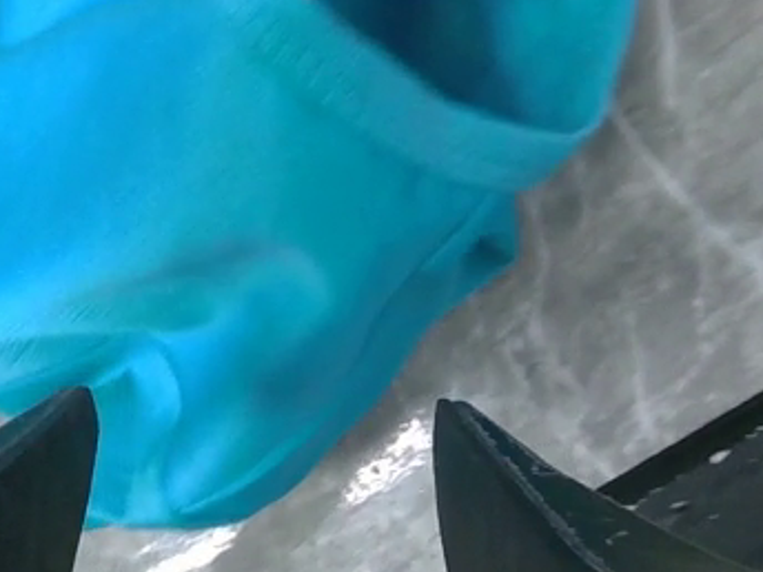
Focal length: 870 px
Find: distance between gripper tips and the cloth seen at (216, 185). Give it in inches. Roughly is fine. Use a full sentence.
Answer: The gap from the gripper tips to the cloth seen at (216, 185) is around 2 in.
